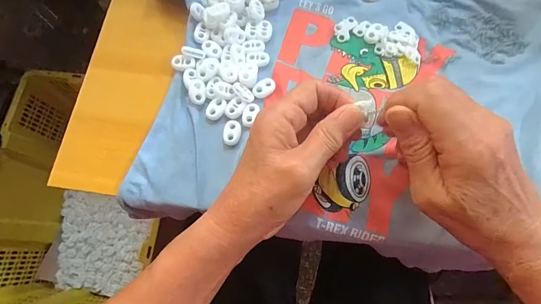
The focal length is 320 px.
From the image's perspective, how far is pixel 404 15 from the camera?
1.025ft

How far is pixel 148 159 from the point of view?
276mm

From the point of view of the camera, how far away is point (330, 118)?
0.726 feet

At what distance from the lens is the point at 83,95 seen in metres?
0.302

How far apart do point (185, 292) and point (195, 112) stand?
15.2 centimetres

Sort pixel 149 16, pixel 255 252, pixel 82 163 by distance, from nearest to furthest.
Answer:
pixel 82 163 → pixel 149 16 → pixel 255 252

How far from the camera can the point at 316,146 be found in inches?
8.32

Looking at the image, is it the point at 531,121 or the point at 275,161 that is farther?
the point at 531,121

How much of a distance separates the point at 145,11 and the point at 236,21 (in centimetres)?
10.7

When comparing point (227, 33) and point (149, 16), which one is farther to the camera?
point (149, 16)

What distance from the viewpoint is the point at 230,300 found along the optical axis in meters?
0.373

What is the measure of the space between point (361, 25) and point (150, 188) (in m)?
0.249

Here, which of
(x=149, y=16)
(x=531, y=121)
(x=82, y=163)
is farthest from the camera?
(x=149, y=16)

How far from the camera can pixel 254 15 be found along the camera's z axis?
0.308m

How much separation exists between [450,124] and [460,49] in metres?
0.160

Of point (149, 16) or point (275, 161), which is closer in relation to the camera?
point (275, 161)

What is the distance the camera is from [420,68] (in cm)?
29.8

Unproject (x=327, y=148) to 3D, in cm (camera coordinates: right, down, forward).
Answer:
(3.9, -0.2, 21.4)

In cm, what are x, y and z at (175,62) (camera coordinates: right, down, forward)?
(-9.0, -8.4, 29.8)

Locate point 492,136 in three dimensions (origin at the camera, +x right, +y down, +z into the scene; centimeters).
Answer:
(12.9, -0.9, 18.4)

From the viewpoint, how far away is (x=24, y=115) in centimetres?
64.8

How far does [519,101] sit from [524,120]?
0.057ft

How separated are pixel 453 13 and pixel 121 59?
13.23 inches
